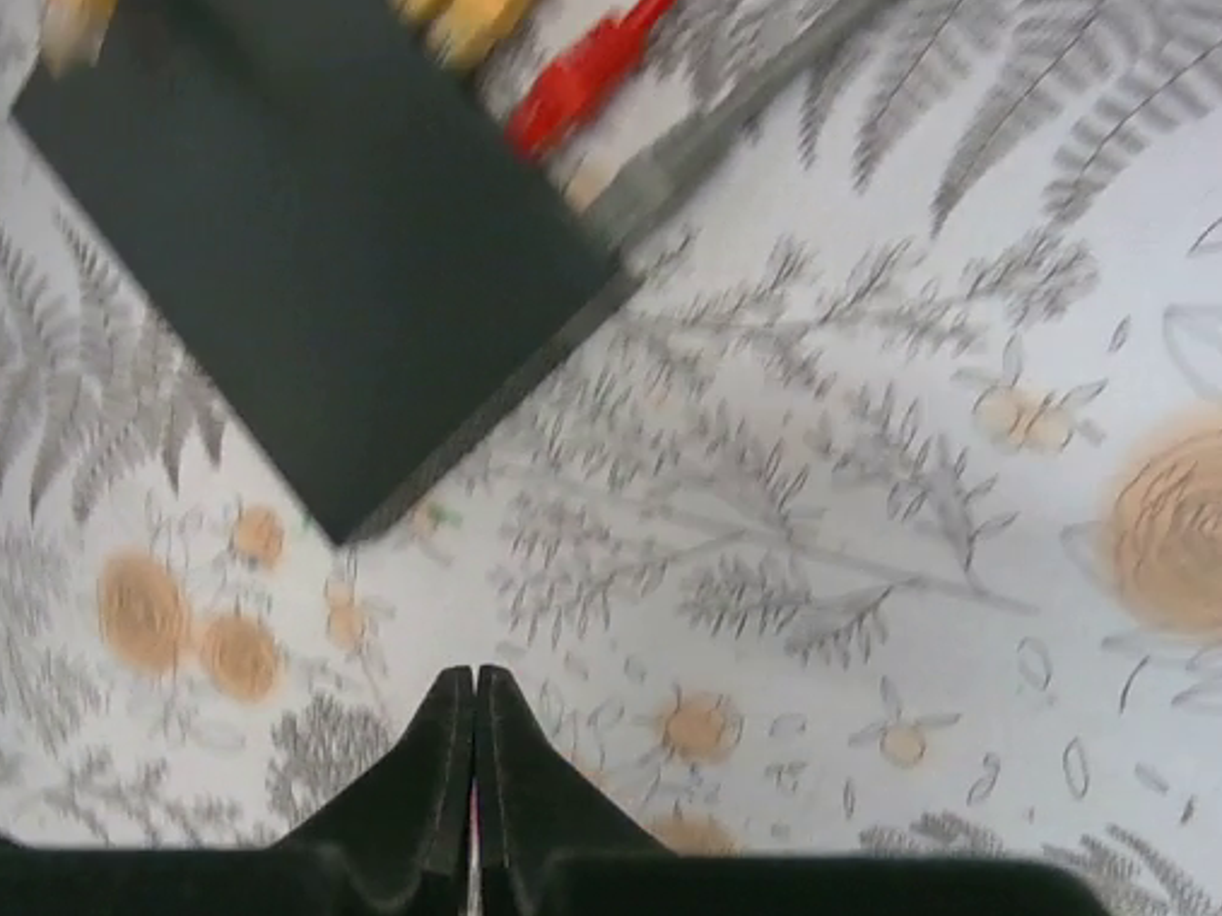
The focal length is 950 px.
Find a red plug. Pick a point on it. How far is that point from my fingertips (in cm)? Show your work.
Where the fingertips would meet: pixel (476, 692), depth ≈ 14.9 cm
Red plug: pixel (577, 83), depth ≈ 20.5 cm
Forward = object depth − fingertip depth = 20.5 − 14.9 = 5.6 cm
Right of the fingertips ≈ 2.1 cm
Down from the fingertips ≈ -12.5 cm
Straight-line distance = √(forward² + right² + down²) = √(5.6² + 2.1² + (-12.5)²) = 13.9 cm
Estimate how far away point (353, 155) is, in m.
0.221
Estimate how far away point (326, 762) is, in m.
0.289
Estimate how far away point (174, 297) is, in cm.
25.0
